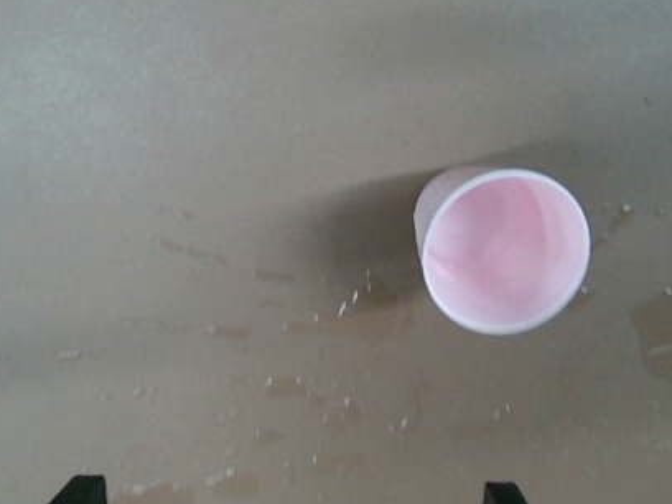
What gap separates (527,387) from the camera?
16.03 inches

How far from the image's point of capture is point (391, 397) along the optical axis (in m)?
0.403

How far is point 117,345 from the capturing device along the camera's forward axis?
38.3 cm

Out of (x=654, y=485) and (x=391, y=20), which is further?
(x=654, y=485)

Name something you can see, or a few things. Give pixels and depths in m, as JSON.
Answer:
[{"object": "cup", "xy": [506, 249], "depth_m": 0.363}]

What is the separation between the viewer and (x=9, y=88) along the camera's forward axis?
0.338 m

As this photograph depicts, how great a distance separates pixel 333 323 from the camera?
38.7 cm

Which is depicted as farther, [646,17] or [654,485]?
[654,485]

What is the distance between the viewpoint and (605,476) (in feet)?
1.412

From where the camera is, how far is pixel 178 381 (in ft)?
1.285

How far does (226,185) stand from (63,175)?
0.089m

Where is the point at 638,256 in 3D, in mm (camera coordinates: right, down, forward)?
(183, 3, 385)

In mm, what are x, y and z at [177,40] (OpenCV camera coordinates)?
(-83, -110, 336)

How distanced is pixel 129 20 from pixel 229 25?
0.169 ft

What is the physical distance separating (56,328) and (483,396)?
0.267m

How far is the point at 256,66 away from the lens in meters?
0.342

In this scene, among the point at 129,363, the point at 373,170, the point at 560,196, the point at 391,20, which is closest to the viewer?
the point at 560,196
